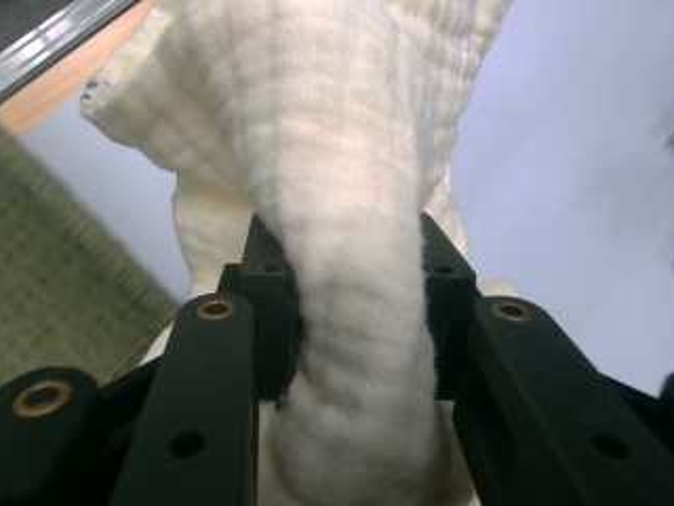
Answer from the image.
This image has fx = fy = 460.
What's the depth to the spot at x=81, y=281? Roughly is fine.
The spot at x=81, y=281 sits about 28 centimeters away.
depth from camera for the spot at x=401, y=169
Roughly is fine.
Its depth is about 8 centimeters.
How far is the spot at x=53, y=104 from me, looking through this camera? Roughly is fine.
Looks like 31 centimeters.
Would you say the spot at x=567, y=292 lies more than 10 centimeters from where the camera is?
yep
